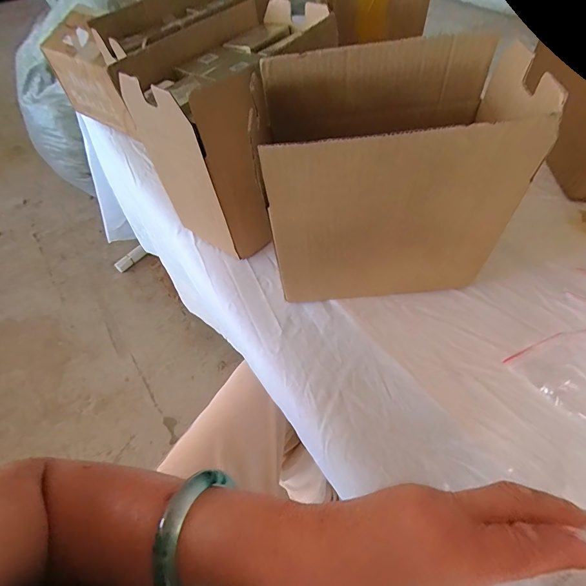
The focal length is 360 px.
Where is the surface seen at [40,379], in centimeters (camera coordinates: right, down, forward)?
(-77.2, 26.6, 111.1)

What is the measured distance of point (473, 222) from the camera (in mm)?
345

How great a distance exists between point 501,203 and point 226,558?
0.339 meters

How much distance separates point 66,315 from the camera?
1.234 metres

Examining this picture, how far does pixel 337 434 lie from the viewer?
356mm

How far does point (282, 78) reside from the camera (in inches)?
13.74

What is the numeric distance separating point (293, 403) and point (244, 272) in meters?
0.191

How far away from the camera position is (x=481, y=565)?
156 mm

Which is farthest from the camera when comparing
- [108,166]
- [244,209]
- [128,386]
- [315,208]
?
[128,386]

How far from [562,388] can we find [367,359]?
7.11 inches

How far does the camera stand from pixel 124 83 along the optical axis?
0.378 meters

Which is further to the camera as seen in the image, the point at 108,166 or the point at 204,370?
the point at 204,370

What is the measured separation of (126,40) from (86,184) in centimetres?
112.5

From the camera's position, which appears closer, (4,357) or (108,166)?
(108,166)

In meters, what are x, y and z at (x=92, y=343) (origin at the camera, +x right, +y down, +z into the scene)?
(-0.641, 0.162, 1.159)

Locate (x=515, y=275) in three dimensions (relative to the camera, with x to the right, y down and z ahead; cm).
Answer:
(28.2, -2.2, 46.0)

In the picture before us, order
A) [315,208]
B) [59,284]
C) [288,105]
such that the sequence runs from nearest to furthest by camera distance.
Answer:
1. [315,208]
2. [288,105]
3. [59,284]

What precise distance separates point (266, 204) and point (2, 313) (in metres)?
1.367

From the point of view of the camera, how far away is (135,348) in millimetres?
1144

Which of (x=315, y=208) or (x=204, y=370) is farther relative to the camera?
(x=204, y=370)

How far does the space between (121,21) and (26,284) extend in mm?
1184

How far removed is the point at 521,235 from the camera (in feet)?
1.667

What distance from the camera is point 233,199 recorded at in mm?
449
